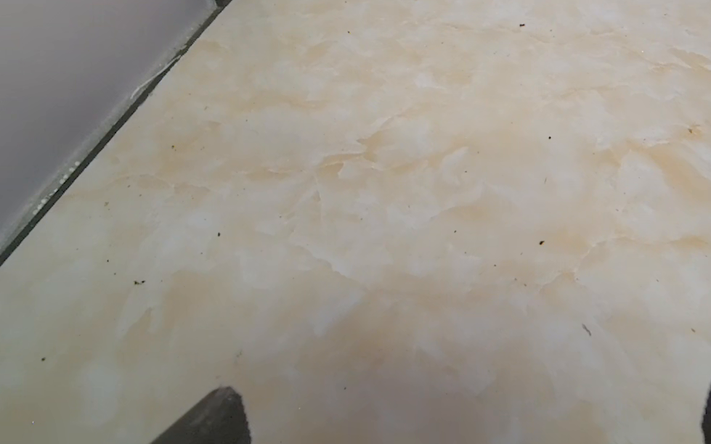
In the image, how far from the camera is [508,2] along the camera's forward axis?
339 mm

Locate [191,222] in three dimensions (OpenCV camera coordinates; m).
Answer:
(-0.074, -0.002, 0.263)

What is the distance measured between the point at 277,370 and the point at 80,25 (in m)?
0.278

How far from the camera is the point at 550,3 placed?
1.081ft

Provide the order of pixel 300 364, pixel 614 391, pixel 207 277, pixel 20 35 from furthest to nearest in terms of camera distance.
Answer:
pixel 20 35 > pixel 207 277 > pixel 300 364 > pixel 614 391

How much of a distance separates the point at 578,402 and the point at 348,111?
190mm

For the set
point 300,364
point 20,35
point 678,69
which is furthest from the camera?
point 20,35

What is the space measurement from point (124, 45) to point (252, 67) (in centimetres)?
12.0

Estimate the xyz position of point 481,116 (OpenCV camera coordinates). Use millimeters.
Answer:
(73, -57, 271)

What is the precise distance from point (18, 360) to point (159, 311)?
0.163 feet

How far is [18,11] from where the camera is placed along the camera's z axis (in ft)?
1.068

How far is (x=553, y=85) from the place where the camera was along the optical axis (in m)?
0.276

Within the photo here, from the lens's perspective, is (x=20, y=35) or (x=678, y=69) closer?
(x=678, y=69)

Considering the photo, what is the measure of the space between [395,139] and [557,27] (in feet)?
0.500

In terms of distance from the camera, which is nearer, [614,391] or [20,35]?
[614,391]

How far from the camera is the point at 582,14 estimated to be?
1.035 ft

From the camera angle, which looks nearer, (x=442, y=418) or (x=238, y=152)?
(x=442, y=418)

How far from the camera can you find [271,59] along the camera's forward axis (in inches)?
13.19

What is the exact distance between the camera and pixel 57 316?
0.244 metres

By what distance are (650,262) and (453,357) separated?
0.097m

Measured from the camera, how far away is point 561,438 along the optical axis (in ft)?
0.563

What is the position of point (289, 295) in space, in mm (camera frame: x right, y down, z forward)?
(-25, 28, 228)

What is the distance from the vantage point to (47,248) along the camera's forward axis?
0.268 m
